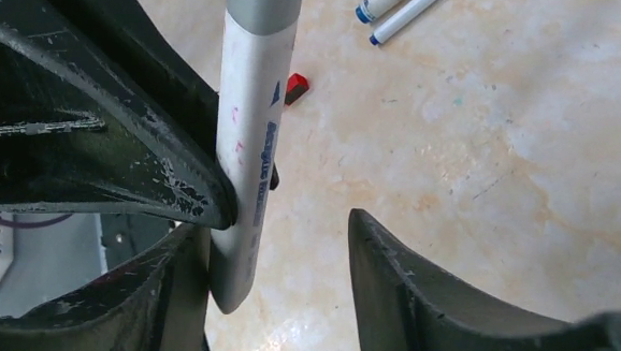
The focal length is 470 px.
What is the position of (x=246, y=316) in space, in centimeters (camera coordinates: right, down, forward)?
(-4.7, 10.2, 34.3)

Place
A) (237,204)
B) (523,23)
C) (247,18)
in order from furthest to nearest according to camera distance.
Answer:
(523,23) → (237,204) → (247,18)

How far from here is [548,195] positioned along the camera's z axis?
0.721 feet

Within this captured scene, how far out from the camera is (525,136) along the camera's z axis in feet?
0.764

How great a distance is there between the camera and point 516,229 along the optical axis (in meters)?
0.227

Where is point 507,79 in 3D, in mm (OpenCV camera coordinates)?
(104, -51, 246)

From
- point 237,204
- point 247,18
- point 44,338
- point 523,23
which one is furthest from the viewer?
point 523,23

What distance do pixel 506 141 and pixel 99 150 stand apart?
0.654 feet

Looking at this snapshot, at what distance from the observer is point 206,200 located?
0.326ft

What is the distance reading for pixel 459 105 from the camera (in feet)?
0.859

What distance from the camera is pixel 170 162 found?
9.8 centimetres

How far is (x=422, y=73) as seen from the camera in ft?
0.933

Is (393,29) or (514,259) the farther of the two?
(393,29)

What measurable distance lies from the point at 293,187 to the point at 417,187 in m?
0.102

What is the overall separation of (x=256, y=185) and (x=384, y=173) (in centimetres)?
19.7

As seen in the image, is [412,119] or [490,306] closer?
[490,306]

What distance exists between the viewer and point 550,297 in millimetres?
210

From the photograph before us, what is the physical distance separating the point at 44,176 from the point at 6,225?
2.488 feet

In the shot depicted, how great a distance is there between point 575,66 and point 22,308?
735 mm

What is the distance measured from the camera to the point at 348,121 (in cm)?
31.7

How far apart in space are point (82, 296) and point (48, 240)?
0.663 meters

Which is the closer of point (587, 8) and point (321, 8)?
point (587, 8)

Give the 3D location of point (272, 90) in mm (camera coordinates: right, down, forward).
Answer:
(-7, -16, 84)
